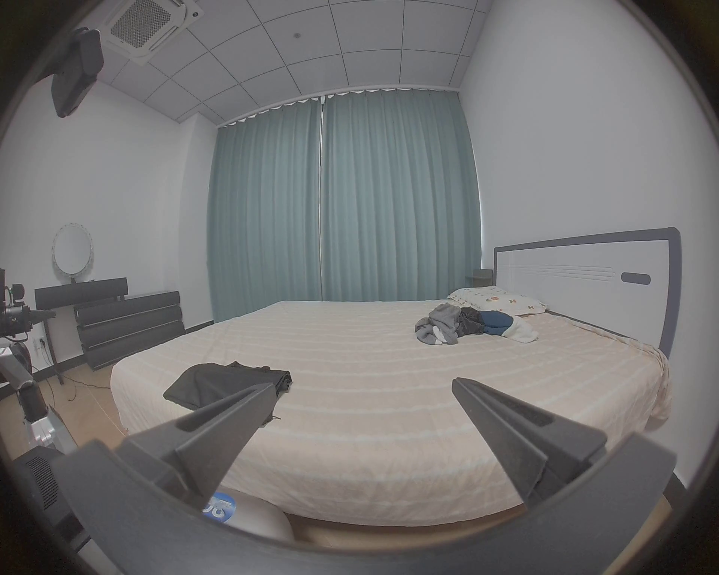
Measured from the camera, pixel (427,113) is 1.70 meters away.
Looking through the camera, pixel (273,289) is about 2.15 meters away.
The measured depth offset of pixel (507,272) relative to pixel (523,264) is 0.20 meters.
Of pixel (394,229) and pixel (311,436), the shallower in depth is pixel (311,436).
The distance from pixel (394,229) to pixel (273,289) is 1.50 meters.
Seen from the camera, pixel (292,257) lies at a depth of 2.07 meters.
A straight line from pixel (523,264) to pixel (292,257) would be 2.14 meters long.
